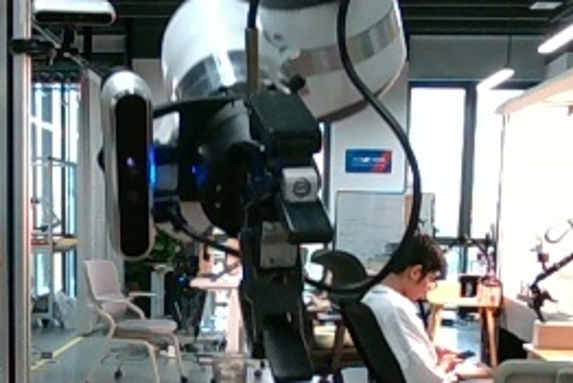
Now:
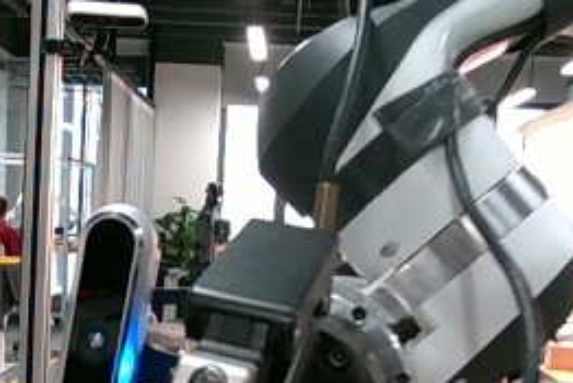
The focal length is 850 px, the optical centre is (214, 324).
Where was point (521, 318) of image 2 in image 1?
moved
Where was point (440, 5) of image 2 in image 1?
moved
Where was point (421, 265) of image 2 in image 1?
moved
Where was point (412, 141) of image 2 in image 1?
moved
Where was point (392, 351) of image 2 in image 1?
moved
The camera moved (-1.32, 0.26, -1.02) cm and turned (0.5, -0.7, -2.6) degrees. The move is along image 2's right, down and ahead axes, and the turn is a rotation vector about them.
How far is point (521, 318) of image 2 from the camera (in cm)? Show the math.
In image 1: it moved, so can't triangulate
Estimated depth ≈ 35.0 cm
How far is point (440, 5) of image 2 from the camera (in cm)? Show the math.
In image 1: it moved, so can't triangulate
Estimated depth ≈ 40.5 cm
